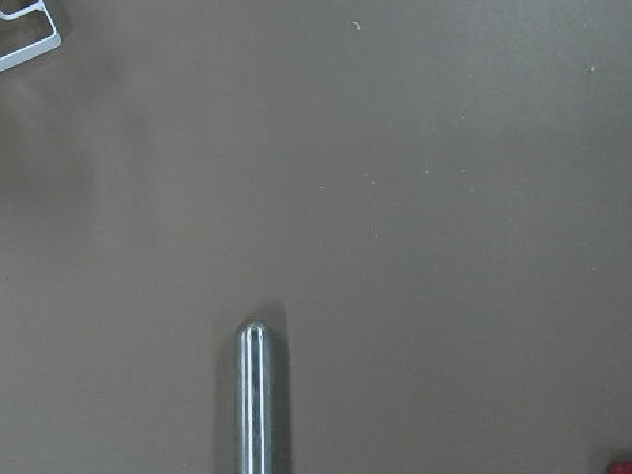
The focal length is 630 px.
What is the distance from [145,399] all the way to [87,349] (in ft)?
0.157

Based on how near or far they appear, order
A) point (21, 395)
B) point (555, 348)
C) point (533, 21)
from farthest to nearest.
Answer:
point (533, 21) → point (555, 348) → point (21, 395)

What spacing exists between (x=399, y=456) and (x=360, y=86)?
0.818 ft

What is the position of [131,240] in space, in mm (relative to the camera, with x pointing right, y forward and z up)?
(-121, 408, -2)

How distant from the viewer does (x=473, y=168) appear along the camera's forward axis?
17.78 inches

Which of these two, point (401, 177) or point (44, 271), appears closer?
point (44, 271)

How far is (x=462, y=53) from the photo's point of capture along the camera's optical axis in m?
0.466

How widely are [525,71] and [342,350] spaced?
24.3cm

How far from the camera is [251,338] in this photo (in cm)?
39.6

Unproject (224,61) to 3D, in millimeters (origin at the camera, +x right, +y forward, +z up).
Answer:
(-65, 438, 123)

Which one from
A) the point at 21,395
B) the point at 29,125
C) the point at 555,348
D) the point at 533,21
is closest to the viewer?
the point at 21,395

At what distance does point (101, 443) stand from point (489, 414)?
9.68 inches

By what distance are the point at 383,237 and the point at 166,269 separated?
14.6 cm

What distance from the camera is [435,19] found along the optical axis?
0.467 meters

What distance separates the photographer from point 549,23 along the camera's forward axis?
48.0 cm

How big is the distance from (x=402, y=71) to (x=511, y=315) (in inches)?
7.29

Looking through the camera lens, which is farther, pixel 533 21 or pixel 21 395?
pixel 533 21

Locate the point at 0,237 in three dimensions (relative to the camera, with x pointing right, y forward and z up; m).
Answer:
(-0.203, 0.396, -0.001)

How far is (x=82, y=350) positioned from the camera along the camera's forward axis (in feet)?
1.287

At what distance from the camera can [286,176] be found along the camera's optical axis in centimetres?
43.1

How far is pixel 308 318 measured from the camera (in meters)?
0.417

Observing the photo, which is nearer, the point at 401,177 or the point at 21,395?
the point at 21,395

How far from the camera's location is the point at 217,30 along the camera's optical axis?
44.1 centimetres
